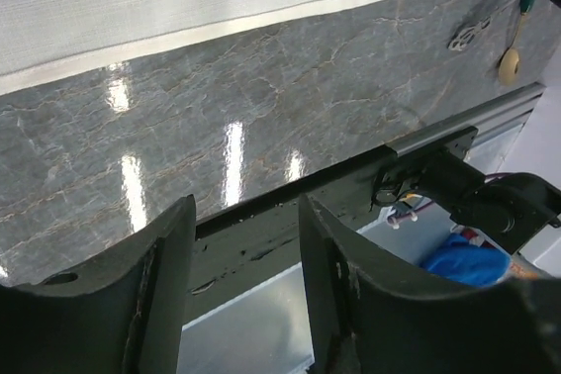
- How big is the gap between the gripper tips and the cloth at x=41, y=0? [centimetres]
= 12.5
